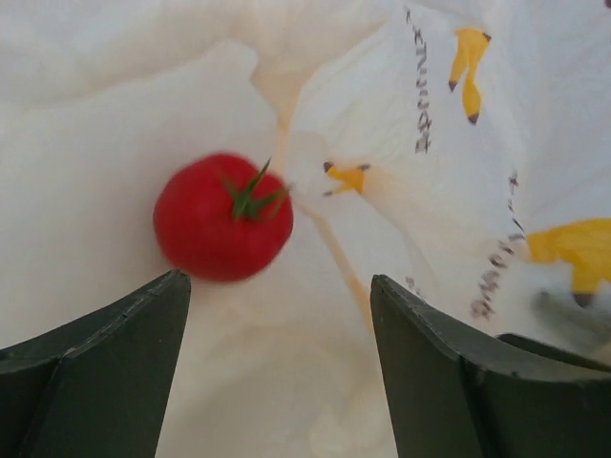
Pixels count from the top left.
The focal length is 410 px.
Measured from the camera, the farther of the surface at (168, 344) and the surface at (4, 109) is the surface at (4, 109).
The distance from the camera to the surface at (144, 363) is 106 millimeters.
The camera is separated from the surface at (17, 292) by 208 millimeters.
